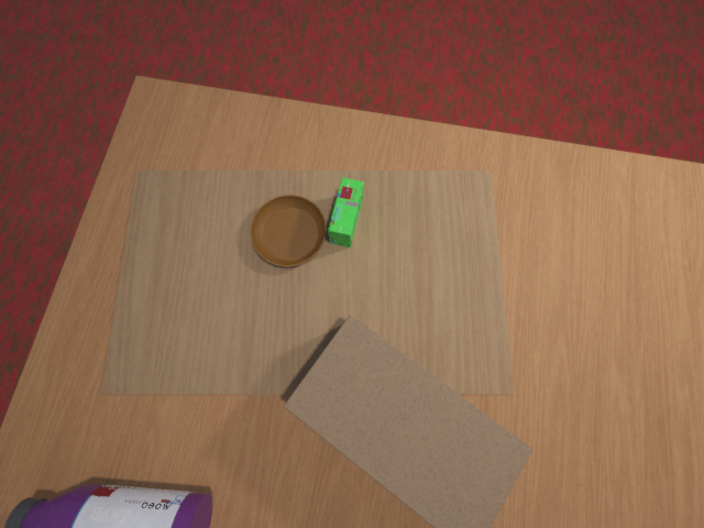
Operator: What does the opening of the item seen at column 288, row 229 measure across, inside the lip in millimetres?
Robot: 81mm
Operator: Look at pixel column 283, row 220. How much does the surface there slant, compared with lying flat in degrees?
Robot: 0 degrees
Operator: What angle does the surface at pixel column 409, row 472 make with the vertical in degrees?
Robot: 90 degrees
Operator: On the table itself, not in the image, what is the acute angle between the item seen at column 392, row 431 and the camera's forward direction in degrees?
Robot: 54 degrees
